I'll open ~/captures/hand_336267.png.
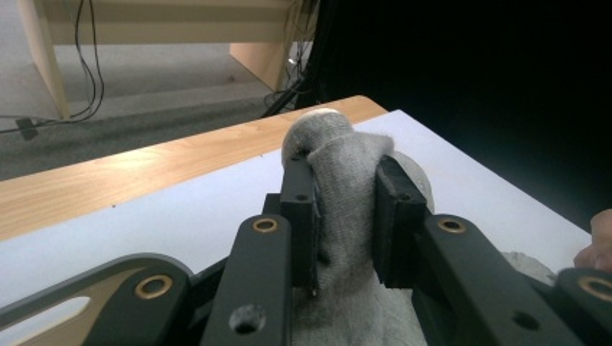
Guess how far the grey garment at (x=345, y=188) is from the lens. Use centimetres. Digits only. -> 9.2
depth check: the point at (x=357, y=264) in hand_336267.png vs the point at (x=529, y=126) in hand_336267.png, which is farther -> point at (x=529, y=126) in hand_336267.png
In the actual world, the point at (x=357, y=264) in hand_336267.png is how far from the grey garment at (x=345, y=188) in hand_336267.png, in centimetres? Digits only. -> 2.2
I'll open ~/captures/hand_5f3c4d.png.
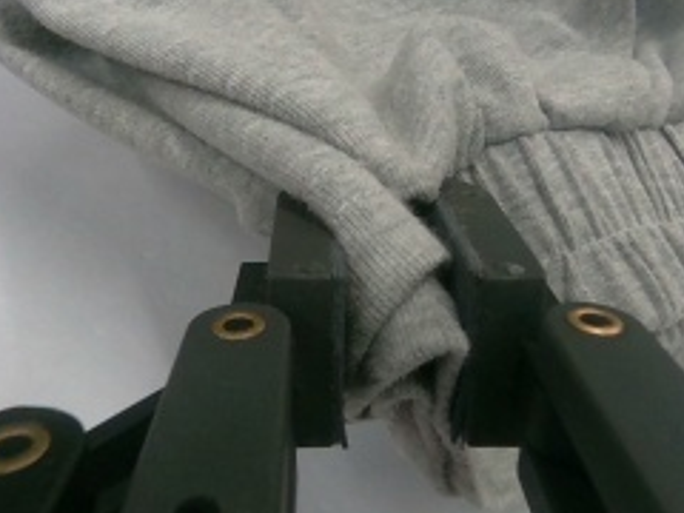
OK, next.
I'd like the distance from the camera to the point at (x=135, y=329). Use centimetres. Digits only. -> 15.6
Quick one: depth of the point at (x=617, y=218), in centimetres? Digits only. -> 13.3
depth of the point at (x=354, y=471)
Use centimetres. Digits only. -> 13.8
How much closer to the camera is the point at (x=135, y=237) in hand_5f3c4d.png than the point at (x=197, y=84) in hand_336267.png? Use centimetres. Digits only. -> 170.5
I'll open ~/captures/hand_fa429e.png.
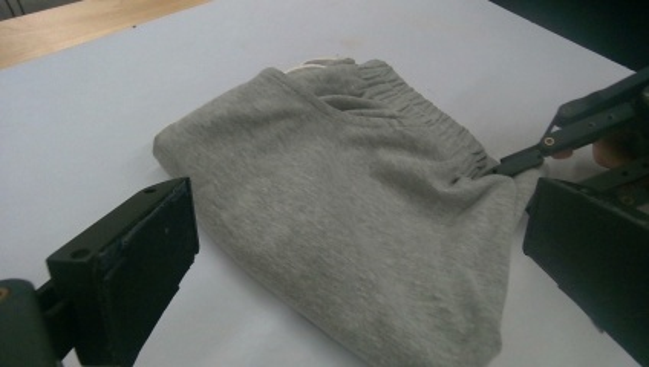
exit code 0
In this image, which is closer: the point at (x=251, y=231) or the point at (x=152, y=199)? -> point at (x=152, y=199)
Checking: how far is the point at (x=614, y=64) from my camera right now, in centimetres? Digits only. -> 38.9
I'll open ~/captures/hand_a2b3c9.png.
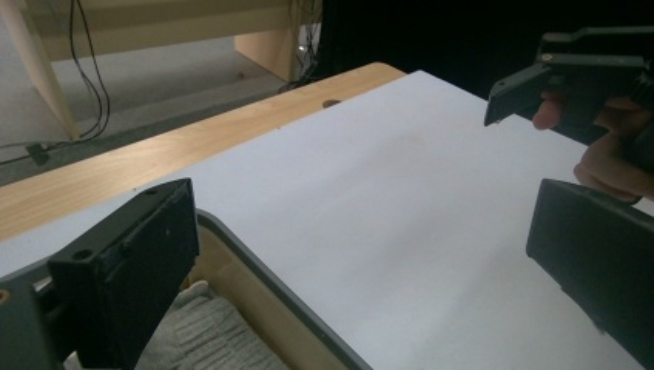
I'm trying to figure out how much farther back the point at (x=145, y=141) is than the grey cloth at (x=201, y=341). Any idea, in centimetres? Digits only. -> 23.4
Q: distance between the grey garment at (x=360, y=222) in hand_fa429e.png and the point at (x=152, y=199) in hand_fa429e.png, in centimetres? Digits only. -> 13.9
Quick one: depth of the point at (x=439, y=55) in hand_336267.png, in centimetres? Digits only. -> 109.4
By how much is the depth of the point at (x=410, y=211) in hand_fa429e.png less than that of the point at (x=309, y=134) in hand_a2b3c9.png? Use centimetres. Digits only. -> 26.0
